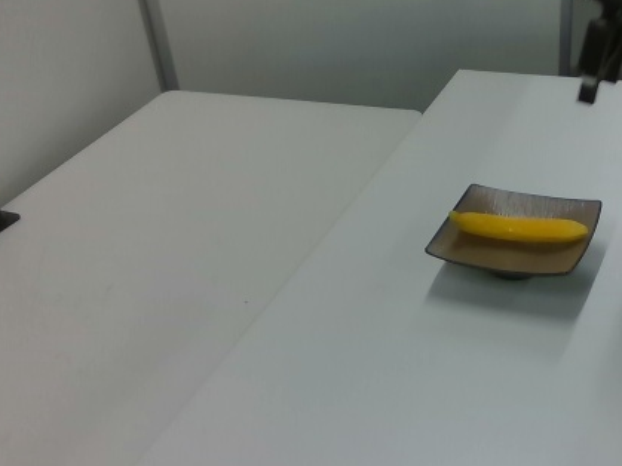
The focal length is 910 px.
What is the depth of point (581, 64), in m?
1.06
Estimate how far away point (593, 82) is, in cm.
108.3
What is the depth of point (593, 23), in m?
1.04
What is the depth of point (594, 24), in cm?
103.8
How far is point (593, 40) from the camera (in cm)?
104.9
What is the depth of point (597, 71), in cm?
105.6
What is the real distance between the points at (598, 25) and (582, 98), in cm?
9.4
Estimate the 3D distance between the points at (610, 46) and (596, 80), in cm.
4.4
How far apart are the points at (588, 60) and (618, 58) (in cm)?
9.7
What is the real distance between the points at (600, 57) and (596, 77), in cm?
3.6
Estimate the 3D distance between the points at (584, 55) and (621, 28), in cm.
6.2
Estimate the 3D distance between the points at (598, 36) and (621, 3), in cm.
4.7
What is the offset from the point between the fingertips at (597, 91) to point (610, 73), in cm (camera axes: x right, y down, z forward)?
2.3, -3.0, 2.6
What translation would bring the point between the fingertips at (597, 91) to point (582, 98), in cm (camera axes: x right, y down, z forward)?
-2.7, 2.0, -4.3
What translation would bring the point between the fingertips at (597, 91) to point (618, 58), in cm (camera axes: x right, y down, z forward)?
2.9, -4.5, 1.2
